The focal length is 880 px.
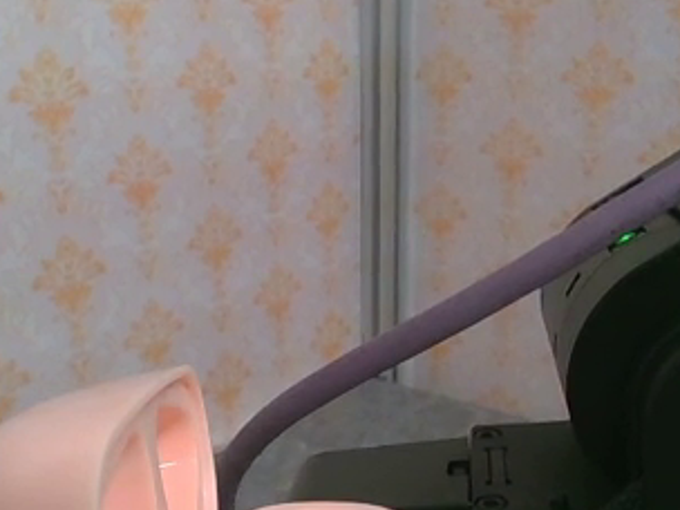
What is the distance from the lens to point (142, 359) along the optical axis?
26.41 inches

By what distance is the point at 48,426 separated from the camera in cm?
6.4

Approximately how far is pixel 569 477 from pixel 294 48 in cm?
61.3

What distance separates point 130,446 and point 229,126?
659 millimetres

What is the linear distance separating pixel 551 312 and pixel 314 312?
0.627 meters

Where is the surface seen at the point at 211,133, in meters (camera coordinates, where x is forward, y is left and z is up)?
(0.701, 0.101, 0.094)

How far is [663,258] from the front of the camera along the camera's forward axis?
16.5cm

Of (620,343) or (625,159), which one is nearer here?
(620,343)

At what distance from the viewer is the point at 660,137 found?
70.6cm

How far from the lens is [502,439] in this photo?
0.740 ft

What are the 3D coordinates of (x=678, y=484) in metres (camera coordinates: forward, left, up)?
(0.163, -0.064, -0.043)

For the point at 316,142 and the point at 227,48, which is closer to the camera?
the point at 227,48

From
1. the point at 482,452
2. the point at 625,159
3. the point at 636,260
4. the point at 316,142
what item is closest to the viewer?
the point at 636,260

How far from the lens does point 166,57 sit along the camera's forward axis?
0.658 m

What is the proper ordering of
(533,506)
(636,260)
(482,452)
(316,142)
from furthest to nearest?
1. (316,142)
2. (482,452)
3. (533,506)
4. (636,260)

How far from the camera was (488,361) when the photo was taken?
84.2 cm

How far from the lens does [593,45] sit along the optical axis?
0.727m

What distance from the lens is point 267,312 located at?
778 mm

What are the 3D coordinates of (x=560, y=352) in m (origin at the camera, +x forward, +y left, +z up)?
(0.187, -0.047, -0.021)

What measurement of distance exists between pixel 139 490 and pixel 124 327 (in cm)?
60.2

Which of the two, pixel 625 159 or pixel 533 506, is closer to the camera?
pixel 533 506

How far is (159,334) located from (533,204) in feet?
1.122

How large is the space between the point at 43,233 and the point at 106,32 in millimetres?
145
